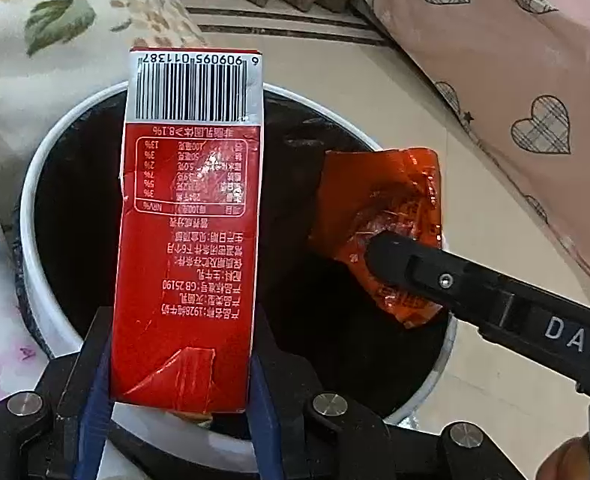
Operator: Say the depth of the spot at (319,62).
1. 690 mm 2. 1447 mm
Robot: 2.
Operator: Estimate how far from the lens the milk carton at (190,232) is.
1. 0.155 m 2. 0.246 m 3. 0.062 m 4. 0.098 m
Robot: 4.
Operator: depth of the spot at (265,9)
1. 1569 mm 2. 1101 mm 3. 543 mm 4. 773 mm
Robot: 1.
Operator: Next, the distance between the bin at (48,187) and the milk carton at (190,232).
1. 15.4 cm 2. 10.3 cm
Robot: 2.
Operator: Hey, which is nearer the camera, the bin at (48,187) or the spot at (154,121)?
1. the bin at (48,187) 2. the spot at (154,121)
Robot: 2.
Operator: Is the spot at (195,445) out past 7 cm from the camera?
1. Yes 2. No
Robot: 1.
